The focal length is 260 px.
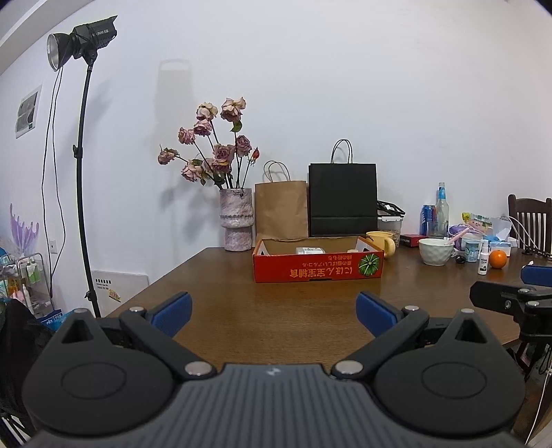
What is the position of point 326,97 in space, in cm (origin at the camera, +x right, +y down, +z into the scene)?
(21.8, -56.2, 97.2)

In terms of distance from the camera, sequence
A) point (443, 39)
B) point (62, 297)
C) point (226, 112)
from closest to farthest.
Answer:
point (226, 112) < point (443, 39) < point (62, 297)

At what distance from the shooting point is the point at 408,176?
3.240ft

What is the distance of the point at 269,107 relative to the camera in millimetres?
1001

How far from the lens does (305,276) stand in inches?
24.36

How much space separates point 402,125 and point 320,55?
1.560 ft

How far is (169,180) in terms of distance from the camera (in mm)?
1084

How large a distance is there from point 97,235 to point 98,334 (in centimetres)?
142.5

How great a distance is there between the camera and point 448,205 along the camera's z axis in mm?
944

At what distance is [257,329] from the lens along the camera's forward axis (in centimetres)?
40.3

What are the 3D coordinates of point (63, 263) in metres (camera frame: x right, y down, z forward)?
(-1.336, 0.212, 1.216)

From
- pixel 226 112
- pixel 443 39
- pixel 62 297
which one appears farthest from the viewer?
pixel 62 297

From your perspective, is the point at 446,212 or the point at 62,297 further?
the point at 62,297

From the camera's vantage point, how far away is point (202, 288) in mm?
588

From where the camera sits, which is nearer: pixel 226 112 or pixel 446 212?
pixel 226 112

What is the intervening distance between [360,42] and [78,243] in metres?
1.83

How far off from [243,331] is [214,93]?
100.9 cm

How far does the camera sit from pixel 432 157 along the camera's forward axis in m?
0.96

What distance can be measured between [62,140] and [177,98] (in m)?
0.85

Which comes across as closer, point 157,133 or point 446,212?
point 446,212

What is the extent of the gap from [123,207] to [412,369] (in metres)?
1.34

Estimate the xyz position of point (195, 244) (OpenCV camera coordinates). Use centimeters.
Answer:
(-35.7, 6.6, 111.6)

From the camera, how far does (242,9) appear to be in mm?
932
